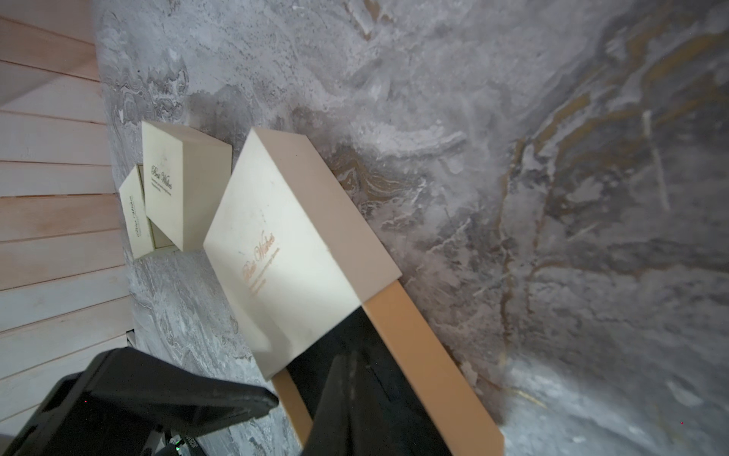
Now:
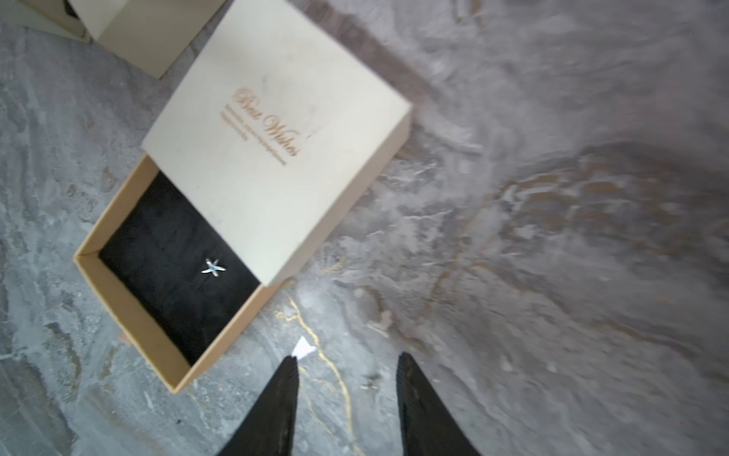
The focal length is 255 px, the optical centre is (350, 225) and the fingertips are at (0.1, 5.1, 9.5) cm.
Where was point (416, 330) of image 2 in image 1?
[510, 376]
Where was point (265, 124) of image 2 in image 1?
[258, 259]
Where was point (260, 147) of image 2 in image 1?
[269, 269]
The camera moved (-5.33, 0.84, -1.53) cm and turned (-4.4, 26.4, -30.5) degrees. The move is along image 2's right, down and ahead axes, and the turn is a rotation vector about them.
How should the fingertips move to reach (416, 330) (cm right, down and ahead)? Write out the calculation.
Match in image 1: (510, 376)
Lens distortion: small
Corrected for the turn = (510, 376) rotated by (4.4, -26.4, 30.5) degrees = (300, 363)
Disparity in x = 300 - 416 = -116 px
Pixels from centre = 300 - 350 = -50 px
Depth = (focal length · move right - pixels from centre · move ahead) / disparity = (255 · (-5.33) - (-50) · (-1.53)) / (-116) = (-1359.15 - 76.5) / (-116) = -1435.65 / (-116) = 12.4 cm
Right of the camera ≈ 3.2 cm
Down from the camera ≈ 4.8 cm
Offset = (right, down, depth) - fingertips = (3.2, 4.8, 12.4) - (0.1, 5.1, 9.5) = (3.1, -0.3, 2.9) cm
Between the fingers? no
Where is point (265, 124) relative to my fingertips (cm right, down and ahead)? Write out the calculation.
Match in image 1: (258, 259)
Lens distortion: small
Corrected for the turn = (258, 259) rotated by (4.4, -26.4, 30.5) degrees = (89, 140)
Disparity in x = 89 - 265 = -176 px
Pixels from centre = 89 - 350 = -261 px
Depth = (focal length · move right - pixels from centre · move ahead) / disparity = (255 · (-5.33) - (-261) · (-1.53)) / (-176) = (-1359.15 - 399.33) / (-176) = -1758.48 / (-176) = 10.0 cm
Right of the camera ≈ -3.3 cm
Down from the camera ≈ -3.7 cm
Offset = (right, down, depth) - fingertips = (-3.3, -3.7, 10.0) - (0.1, 5.1, 9.5) = (-3.4, -8.8, 0.5) cm
Between the fingers? no
